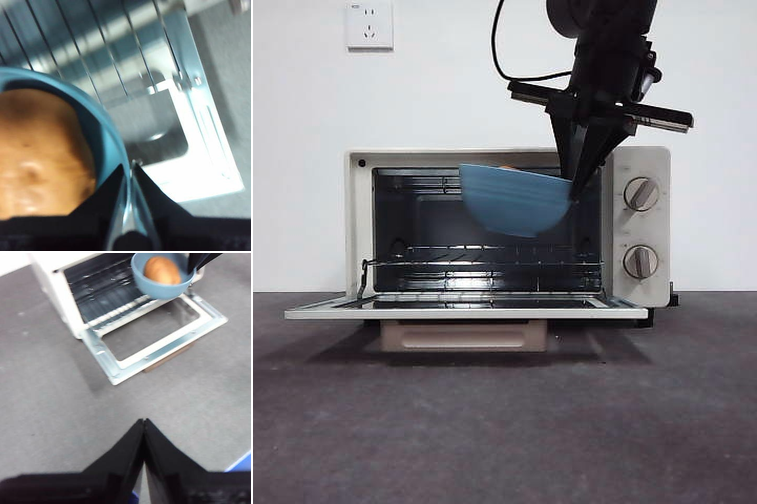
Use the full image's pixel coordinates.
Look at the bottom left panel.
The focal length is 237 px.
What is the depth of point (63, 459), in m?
0.43
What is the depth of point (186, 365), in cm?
52.1
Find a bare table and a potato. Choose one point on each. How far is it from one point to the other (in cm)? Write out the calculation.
Bare table: at (35, 389), depth ≈ 51.0 cm
Potato: at (161, 270), depth ≈ 43.5 cm
Difference in the image plane ≈ 34.3 cm
Depth difference = 51.0 - 43.5 = 7.5 cm
Total distance = √(difference in the image plane² + depth difference²) = √(34.3² + 7.5²) = 35.1 cm
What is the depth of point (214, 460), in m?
0.42
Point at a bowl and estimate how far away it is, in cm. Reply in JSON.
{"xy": [160, 288], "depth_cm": 42.4}
